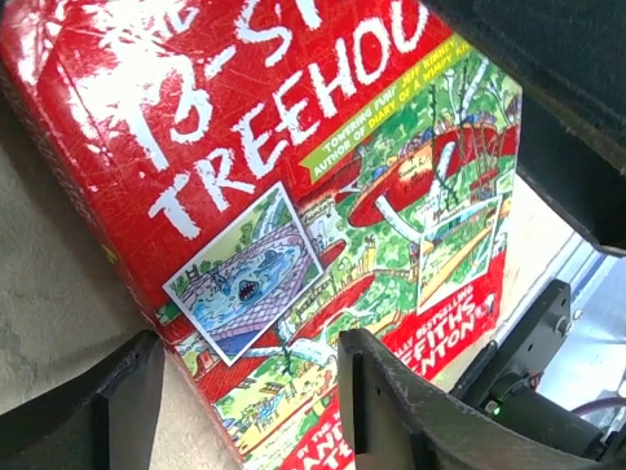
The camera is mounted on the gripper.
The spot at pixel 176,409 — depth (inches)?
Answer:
Roughly 6.6 in.
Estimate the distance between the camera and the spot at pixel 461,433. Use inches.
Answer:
Roughly 3.1 in.
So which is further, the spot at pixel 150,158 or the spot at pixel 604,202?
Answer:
The spot at pixel 604,202.
